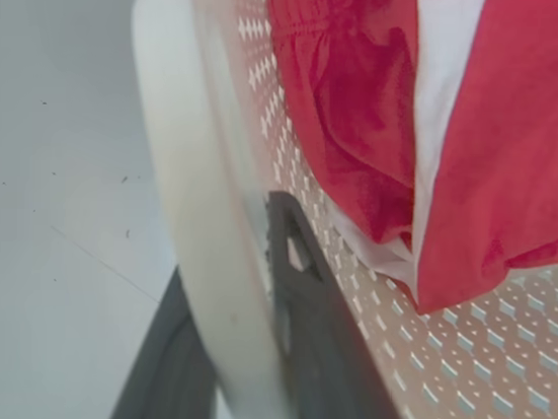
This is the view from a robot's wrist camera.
Let me know whether point 309,145 is farther from the camera than 10 centimetres. (yes/no) yes
quick q: point 77,168 under 70 centimetres from the cam? (yes/no) yes
is the camera less than 60 centimetres away from point 50,398
(yes/no) yes
Depth reading at point 125,273, in centimeters? Just the number. 29.1
